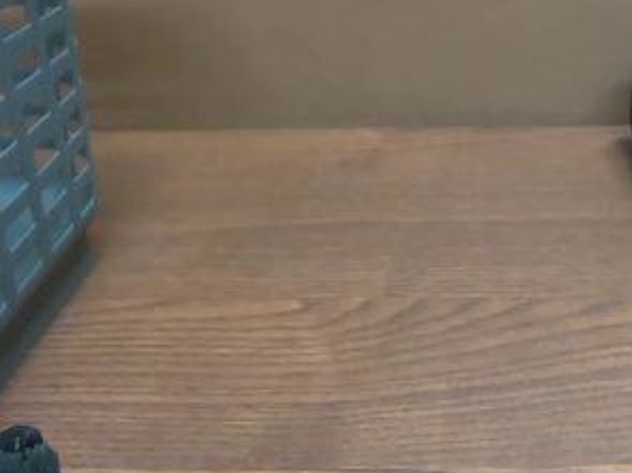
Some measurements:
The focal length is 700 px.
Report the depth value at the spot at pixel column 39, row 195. around 38 centimetres
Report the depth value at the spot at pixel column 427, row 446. around 31 centimetres
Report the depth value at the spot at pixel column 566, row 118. around 60 centimetres
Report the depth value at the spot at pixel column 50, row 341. around 41 centimetres
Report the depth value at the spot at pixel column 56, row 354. around 40 centimetres
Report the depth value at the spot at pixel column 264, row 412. around 34 centimetres
